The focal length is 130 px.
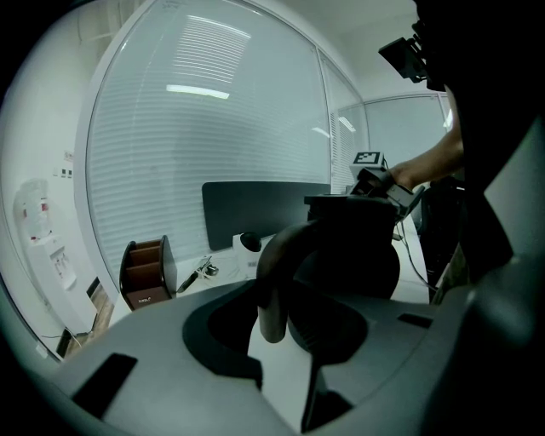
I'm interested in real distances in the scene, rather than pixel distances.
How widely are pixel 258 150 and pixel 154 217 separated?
0.47m

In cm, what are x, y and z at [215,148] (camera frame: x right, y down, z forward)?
(-20.6, -25.4, 41.3)

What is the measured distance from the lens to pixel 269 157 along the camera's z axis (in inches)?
21.81

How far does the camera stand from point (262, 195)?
51.7cm

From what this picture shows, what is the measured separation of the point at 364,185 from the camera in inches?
8.13

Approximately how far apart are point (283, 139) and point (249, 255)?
1.872 feet

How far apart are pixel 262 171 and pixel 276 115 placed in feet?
0.99

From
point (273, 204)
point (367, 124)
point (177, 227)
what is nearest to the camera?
point (177, 227)

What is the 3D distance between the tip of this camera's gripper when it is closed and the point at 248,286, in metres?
0.04

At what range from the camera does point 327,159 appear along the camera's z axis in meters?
0.84

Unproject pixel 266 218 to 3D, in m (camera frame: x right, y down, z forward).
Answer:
(-0.024, 0.002, 0.553)

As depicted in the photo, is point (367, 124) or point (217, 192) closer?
point (217, 192)

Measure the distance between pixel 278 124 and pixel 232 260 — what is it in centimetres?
63.5

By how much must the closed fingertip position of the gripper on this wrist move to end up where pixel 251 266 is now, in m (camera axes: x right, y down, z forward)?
(-0.062, 0.073, 0.207)

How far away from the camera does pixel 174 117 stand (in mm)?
299

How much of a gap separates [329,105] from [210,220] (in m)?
1.15

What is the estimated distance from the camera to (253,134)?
0.48m

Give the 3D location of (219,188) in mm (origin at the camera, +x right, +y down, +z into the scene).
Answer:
(-176, -98, 403)

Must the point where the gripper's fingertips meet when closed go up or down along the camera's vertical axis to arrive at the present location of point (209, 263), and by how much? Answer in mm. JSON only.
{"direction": "down", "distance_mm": 80}

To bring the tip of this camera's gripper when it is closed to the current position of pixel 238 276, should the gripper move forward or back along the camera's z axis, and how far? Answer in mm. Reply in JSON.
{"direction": "forward", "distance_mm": 214}

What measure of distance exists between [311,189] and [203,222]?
0.59 meters

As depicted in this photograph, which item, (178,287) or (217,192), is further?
(217,192)

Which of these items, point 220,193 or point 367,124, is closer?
point 220,193

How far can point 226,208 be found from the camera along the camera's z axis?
0.43 metres

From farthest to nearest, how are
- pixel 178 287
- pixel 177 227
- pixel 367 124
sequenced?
1. pixel 367 124
2. pixel 177 227
3. pixel 178 287

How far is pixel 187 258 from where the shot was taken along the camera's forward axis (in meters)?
0.41

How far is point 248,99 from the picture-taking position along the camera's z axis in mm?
429
